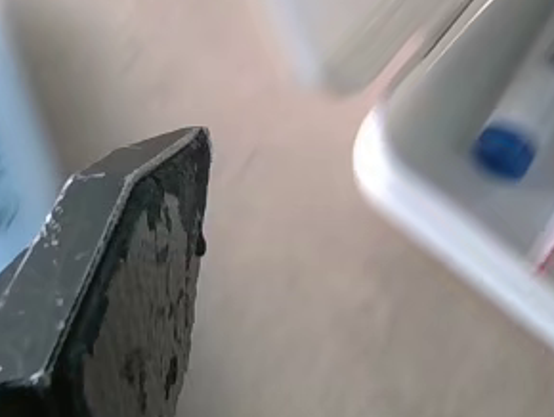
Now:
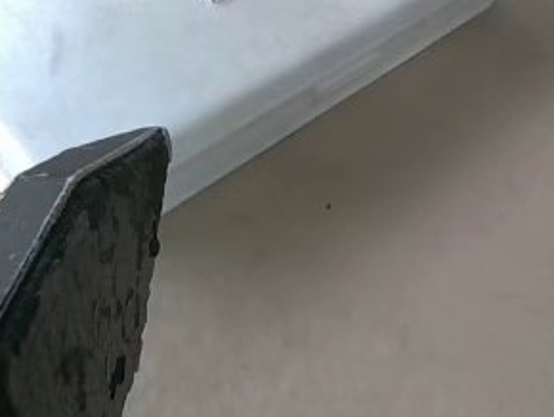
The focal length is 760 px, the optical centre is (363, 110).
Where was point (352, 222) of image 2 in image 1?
out of view
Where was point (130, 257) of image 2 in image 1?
on the gripper
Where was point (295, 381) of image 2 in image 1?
out of view
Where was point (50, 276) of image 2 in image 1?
on the gripper
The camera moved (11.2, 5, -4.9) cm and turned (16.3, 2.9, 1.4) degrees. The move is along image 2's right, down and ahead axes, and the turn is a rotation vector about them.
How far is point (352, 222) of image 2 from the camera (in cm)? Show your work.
Same point in image 1: out of view, so can't triangulate
Depth ~ 21.8 cm
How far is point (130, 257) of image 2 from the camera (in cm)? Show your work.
Same point in image 1: it moves with the camera, so can't triangulate
Depth ~ 8.5 cm
